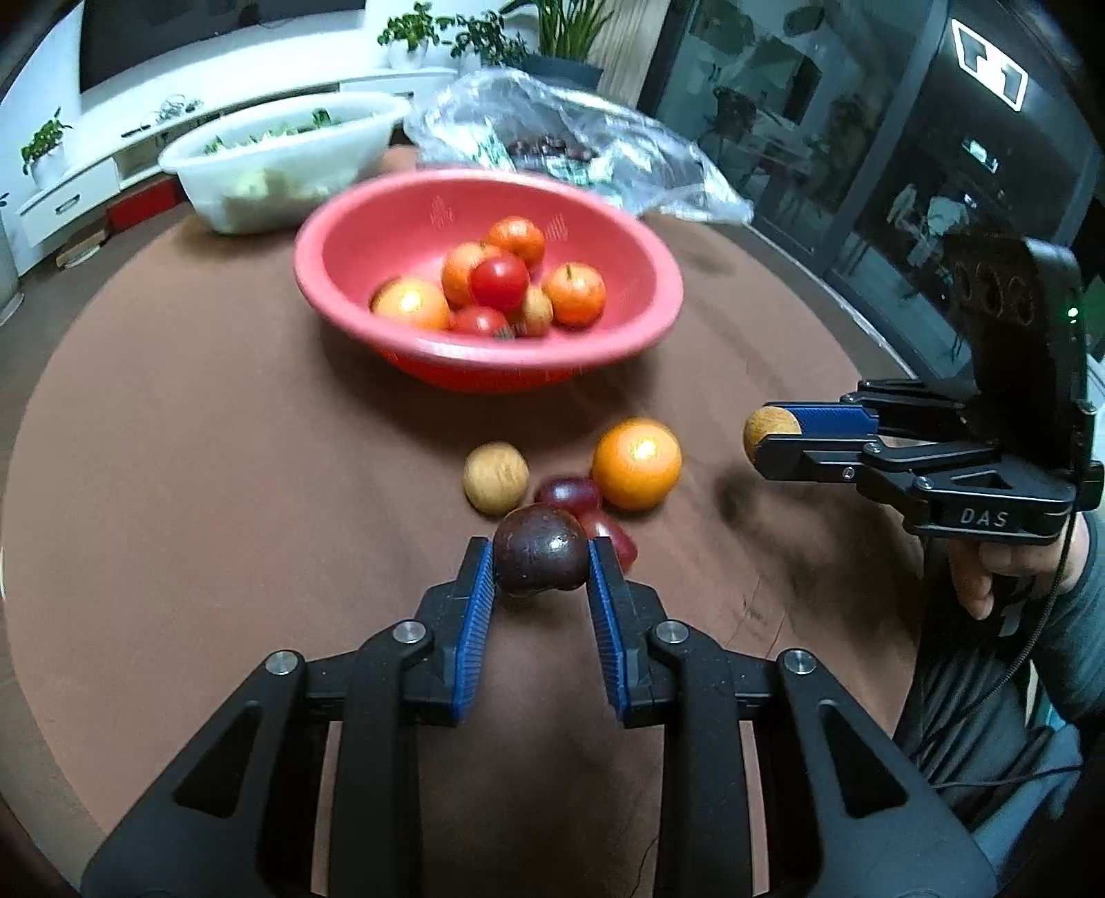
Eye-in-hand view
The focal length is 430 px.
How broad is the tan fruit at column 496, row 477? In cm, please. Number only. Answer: 2.5
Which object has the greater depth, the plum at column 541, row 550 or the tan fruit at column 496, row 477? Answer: tan fruit
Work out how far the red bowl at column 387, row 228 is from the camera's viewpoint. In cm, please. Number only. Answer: 22.5
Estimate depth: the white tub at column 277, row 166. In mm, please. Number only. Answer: 207
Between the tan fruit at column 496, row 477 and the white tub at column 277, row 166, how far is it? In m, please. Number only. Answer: 0.267
